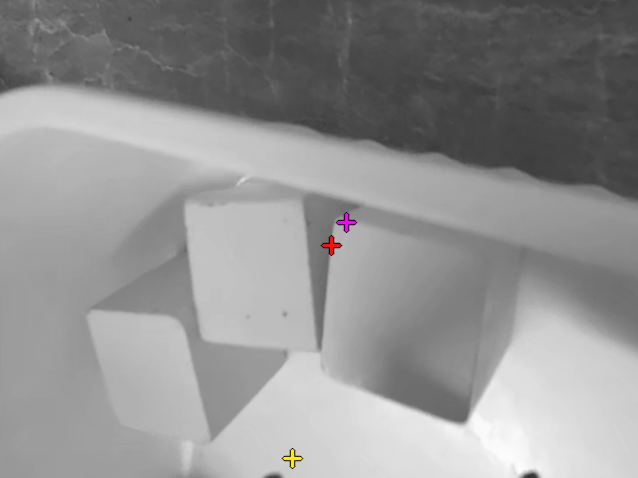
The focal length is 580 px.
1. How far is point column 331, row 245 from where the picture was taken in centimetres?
It's roughly 10.6 centimetres from the lens.
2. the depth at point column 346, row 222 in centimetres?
That's 10.4 centimetres.
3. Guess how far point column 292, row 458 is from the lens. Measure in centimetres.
It's 16.6 centimetres away.
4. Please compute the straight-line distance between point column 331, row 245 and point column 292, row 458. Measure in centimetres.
roughly 8.1 centimetres
